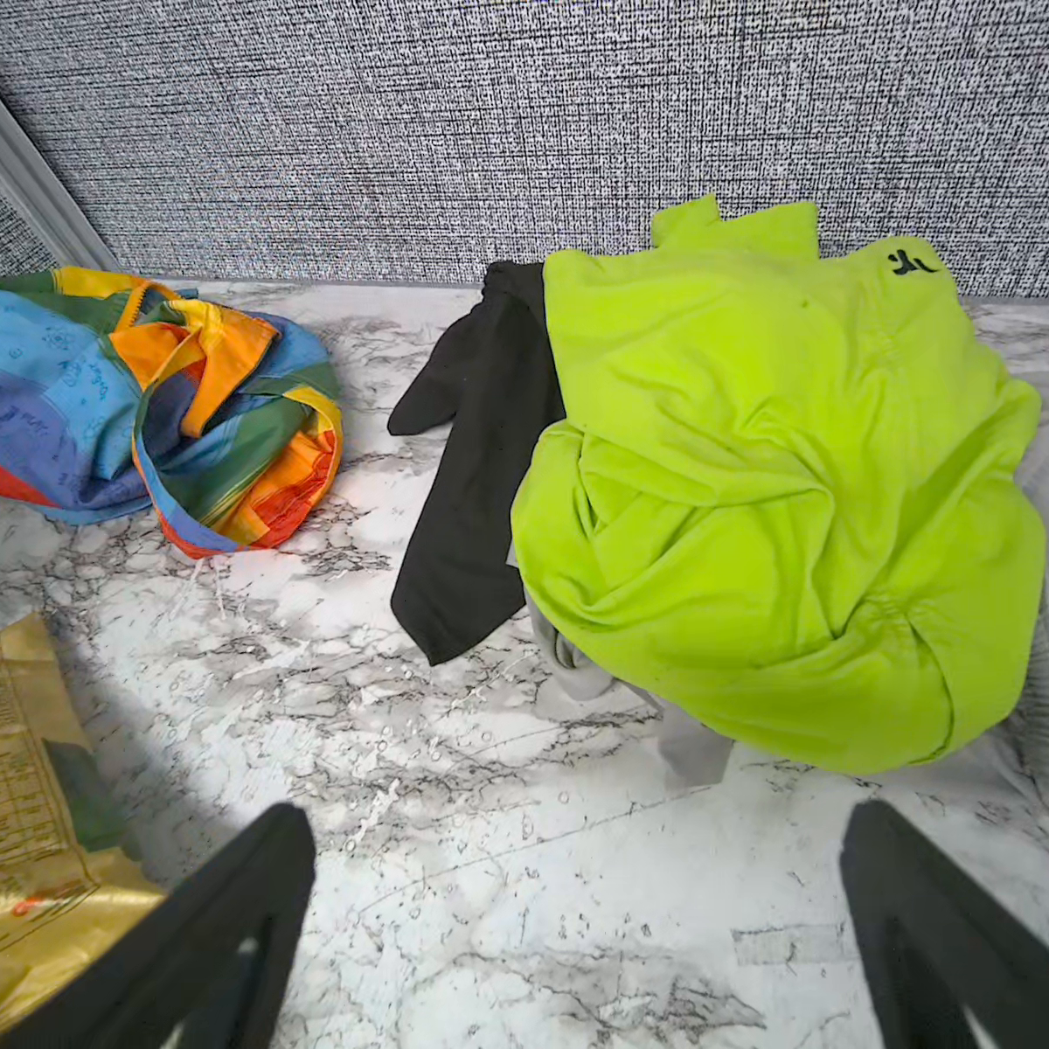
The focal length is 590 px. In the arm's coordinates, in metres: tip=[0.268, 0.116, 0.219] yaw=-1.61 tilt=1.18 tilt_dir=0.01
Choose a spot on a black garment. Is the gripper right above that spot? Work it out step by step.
Black garment: pixel (484, 384)
Going straight down, the gripper lands at: (635, 968)
Gap right in the picture ≈ -0.079 m
Gap up in the picture ≈ 0.305 m
Picture right, in the arm's axes = (cos(yaw), sin(yaw)) = (cos(-1.61), sin(-1.61)) = (-0.039, -0.999)
Picture up, in the arm's axes = (-sin(yaw), cos(yaw)) = (0.999, -0.039)
Move = gap right · picture right + gap up · picture up = -0.079 · (-0.039, -0.999) + 0.305 · (0.999, -0.039) = (0.308, 0.067) m
Goal = tip + move = (0.268, 0.116) + (0.308, 0.067) = (0.576, 0.183) m
Distance to move = √(0.308² + 0.067²) = 0.315 m
Lined up (within 0.02 m)? 0.315 ≥ 0.02, so no
